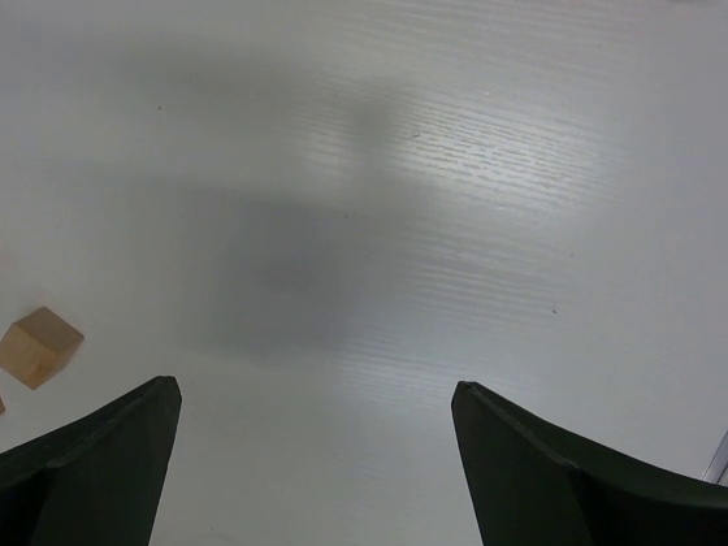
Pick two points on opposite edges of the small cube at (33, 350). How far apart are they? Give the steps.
Physical size ~ 4.0 cm
Endpoints: (16, 376), (58, 317)
Size in the image = sqrt((58 - 16)**2 + (376 - 317)**2) = 72 px
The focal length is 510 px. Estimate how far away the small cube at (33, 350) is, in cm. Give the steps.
Depth = focal length * physical size / size in the image = 510 * 4.0 / 72 = 28.3 cm
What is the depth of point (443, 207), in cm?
26.2
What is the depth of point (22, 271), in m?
0.296
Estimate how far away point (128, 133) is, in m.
0.264
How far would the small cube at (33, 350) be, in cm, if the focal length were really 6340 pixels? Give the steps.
Depth = focal length * physical size / size in the image = 6340 * 4.0 / 72 = 352.2 cm
